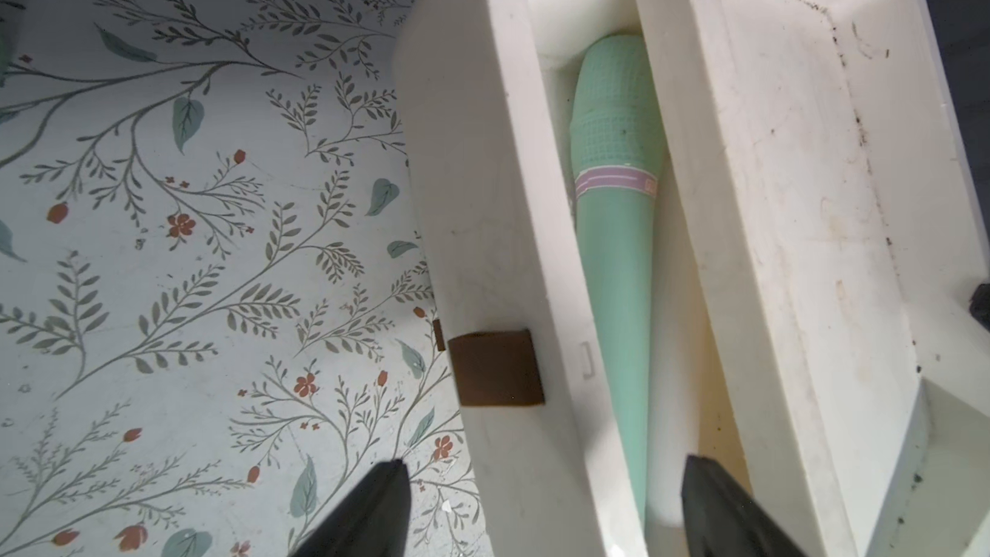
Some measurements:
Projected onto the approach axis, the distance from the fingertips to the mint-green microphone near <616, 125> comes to 0.094 m.
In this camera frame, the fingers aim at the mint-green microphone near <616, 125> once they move up.
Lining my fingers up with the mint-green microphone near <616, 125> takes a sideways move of 0.028 m to the right.
